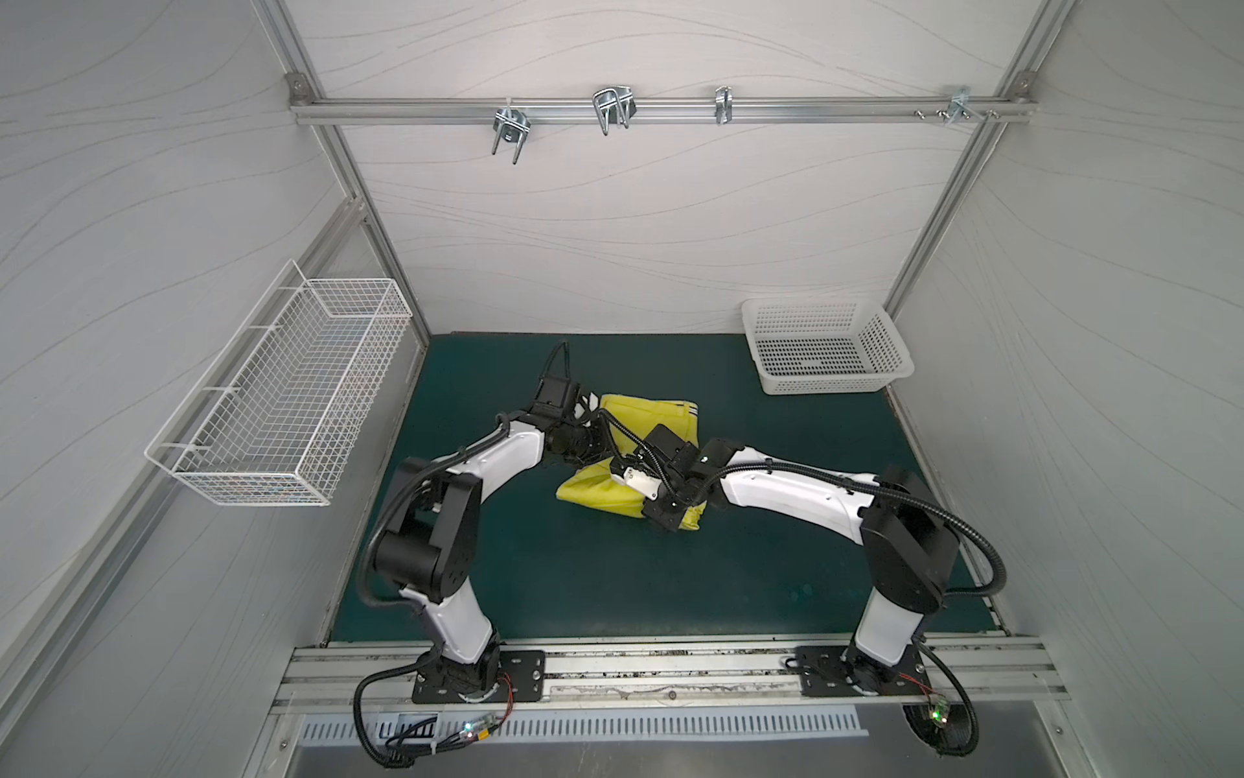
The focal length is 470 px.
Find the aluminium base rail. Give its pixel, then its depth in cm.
(582, 671), 76.5 cm
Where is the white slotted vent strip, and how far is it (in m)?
(619, 727), 0.716 m
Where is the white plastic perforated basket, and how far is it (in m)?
(840, 345), 1.220 m
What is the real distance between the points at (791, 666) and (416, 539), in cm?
62.3
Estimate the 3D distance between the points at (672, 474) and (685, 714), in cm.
38.1
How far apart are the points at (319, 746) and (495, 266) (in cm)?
91.5
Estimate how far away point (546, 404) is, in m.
0.759
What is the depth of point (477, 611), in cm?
62.5
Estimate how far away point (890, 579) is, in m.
0.478
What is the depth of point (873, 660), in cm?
64.2
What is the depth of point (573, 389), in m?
0.791
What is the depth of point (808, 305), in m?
1.193
